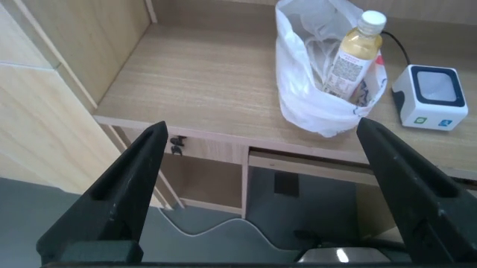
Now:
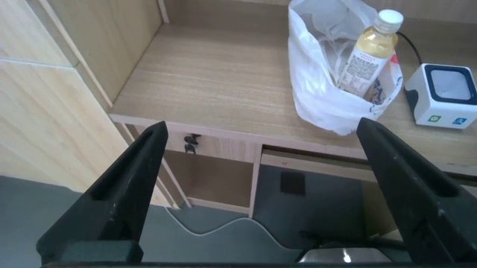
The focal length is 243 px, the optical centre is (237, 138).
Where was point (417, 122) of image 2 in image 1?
[403, 124]
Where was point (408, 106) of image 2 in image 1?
[395, 107]
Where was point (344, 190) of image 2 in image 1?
[338, 191]
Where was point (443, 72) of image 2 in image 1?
[430, 73]
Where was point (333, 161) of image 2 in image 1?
[321, 163]
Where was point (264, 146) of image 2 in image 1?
[250, 148]
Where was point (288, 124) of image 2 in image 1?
[273, 126]
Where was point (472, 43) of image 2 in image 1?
[461, 44]
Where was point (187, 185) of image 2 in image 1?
[179, 186]
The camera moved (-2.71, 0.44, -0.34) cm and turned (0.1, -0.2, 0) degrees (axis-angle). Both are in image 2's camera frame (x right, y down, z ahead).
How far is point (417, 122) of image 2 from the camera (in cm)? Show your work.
Match in image 1: (403, 124)
Lens distortion: small
With the camera's turn undone = (403, 124) rotated by (-0.1, 0.2, 0) degrees = (404, 124)
Parallax in x = 404 − 417 = -13 px
Pixels from centre = 404 − 237 = 167 px
Depth = (focal length × move right − pixels from centre × move ahead) / parallax = (243 × (-2.71) − 167 × (-0.34)) / (-13) = (-658.53 − (-56.78)) / (-13) = -601.75 / (-13) = 46.3 cm
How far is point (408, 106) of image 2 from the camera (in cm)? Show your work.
Match in image 1: (395, 107)
Lens distortion: small
With the camera's turn undone = (395, 107) rotated by (-0.1, 0.2, 0) degrees = (396, 107)
Parallax in x = 396 − 408 = -12 px
Pixels from centre = 396 − 237 = 159 px
Depth = (focal length × move right − pixels from centre × move ahead) / parallax = (243 × (-2.71) − 159 × (-0.34)) / (-12) = (-658.53 − (-54.06)) / (-12) = -604.47 / (-12) = 50.4 cm
